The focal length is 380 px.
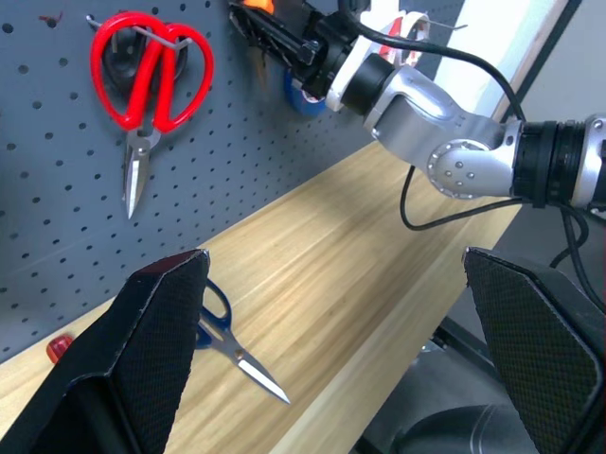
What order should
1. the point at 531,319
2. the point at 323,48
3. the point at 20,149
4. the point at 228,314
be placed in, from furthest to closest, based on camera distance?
the point at 228,314
the point at 323,48
the point at 20,149
the point at 531,319

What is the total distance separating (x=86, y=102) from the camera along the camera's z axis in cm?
27.0

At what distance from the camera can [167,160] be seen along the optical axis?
1.186 ft

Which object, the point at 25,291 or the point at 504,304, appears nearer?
the point at 504,304

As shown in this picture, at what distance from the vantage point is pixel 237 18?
312 millimetres

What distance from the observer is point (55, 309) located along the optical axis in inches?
14.39

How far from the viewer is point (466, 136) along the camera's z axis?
0.913 ft

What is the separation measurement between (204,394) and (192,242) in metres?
0.19

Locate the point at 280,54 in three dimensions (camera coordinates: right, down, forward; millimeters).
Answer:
(-16, -150, 314)

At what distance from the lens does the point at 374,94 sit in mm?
298

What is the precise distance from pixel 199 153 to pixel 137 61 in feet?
0.44

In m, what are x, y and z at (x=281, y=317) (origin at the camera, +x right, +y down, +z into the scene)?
(-0.021, 0.100, 0.425)

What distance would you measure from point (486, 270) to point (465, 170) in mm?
218

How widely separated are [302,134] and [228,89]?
166mm

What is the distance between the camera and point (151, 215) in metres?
0.39

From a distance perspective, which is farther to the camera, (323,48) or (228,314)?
(228,314)

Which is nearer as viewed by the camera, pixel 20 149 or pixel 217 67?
pixel 20 149

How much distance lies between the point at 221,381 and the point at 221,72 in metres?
0.30

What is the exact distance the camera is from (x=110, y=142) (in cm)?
30.4

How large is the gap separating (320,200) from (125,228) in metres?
0.29

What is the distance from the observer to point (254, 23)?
0.30m

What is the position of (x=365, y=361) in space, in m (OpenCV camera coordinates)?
(0.072, 0.144, 0.404)

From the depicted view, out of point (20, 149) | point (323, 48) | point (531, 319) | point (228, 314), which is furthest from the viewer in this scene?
point (228, 314)
